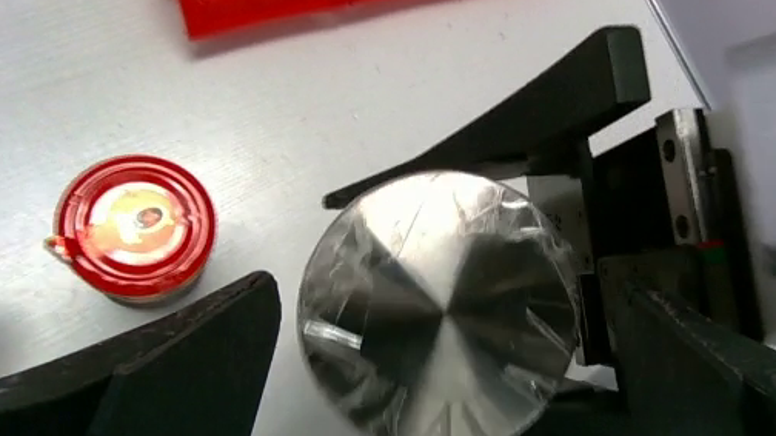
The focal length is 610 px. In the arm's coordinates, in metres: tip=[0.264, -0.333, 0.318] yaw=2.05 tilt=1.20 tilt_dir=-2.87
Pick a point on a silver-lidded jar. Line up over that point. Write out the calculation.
Silver-lidded jar: pixel (438, 310)
Spot straight below the gripper: (443, 288)
Gap right in the picture: about -0.002 m
Gap up in the picture: about -0.006 m
Picture right, in the arm's axes = (cos(yaw), sin(yaw)) = (cos(2.05), sin(2.05)) = (-0.461, 0.887)
Picture up, in the arm's axes = (-sin(yaw), cos(yaw)) = (-0.887, -0.461)
Move = gap right * picture right + gap up * picture up = -0.002 * (-0.461, 0.887) + (-0.006) * (-0.887, -0.461) = (0.006, 0.001) m
Target = tip + move = (0.264, -0.333) + (0.006, 0.001) = (0.270, -0.332) m
Length of the move = sqrt(0.006^2 + 0.001^2) = 0.006 m
Lined up to begin with (within 0.02 m)? 0.006 < 0.02, so yes
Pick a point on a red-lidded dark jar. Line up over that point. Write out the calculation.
Red-lidded dark jar: pixel (136, 221)
Spot straight below the gripper: (443, 288)
Gap right in the picture: about -0.077 m
Gap up in the picture: about 0.048 m
Picture right, in the arm's axes = (cos(yaw), sin(yaw)) = (cos(2.05), sin(2.05)) = (-0.461, 0.887)
Picture up, in the arm's axes = (-sin(yaw), cos(yaw)) = (-0.887, -0.461)
Move = gap right * picture right + gap up * picture up = -0.077 * (-0.461, 0.887) + 0.048 * (-0.887, -0.461) = (-0.007, -0.090) m
Target = tip + move = (0.264, -0.333) + (-0.007, -0.090) = (0.257, -0.423) m
Length of the move = sqrt((-0.007)^2 + (-0.090)^2) = 0.090 m
Lined up to begin with (within 0.02 m)? 0.090 >= 0.02, so no
